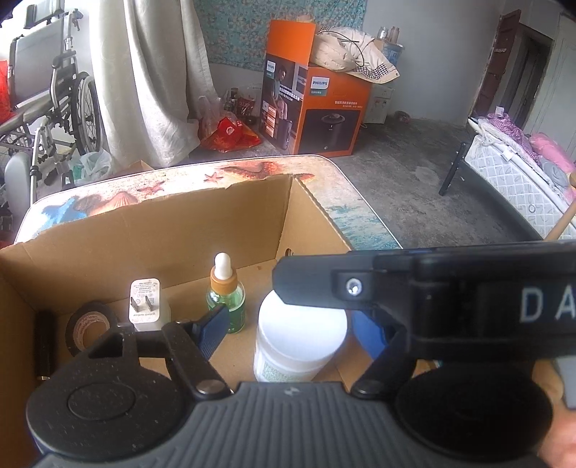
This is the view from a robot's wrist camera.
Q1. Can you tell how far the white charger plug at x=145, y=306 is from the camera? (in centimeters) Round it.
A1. 20 cm

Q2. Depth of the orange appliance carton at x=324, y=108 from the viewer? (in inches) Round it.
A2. 49 in

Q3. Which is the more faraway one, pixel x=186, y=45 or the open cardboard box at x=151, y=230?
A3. pixel x=186, y=45

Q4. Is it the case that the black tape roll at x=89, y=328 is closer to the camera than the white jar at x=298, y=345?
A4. no

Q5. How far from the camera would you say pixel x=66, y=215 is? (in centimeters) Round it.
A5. 32 cm

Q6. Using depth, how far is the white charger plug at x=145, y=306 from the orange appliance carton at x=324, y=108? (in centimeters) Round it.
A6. 131 cm

